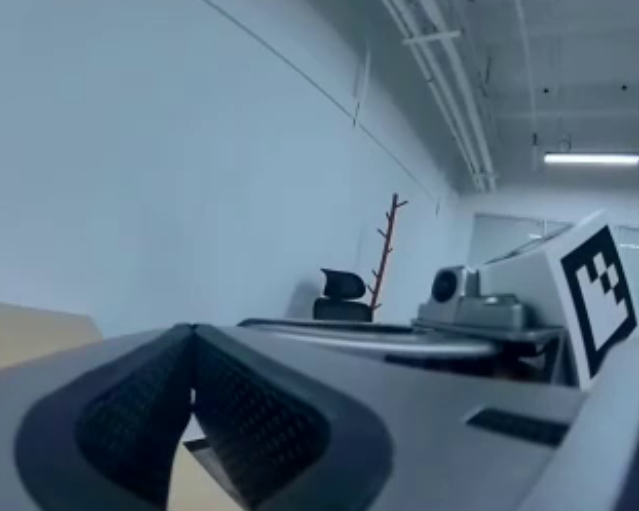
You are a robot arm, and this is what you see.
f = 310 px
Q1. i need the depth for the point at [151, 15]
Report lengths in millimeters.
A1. 780 millimeters

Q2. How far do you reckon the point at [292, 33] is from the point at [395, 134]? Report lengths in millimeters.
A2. 1471 millimeters

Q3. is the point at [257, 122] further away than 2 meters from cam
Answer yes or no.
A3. no

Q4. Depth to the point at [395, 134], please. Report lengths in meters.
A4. 2.678 meters

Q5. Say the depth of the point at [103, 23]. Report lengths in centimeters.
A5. 65.0 centimeters

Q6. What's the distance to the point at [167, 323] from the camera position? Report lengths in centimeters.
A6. 118.1 centimeters

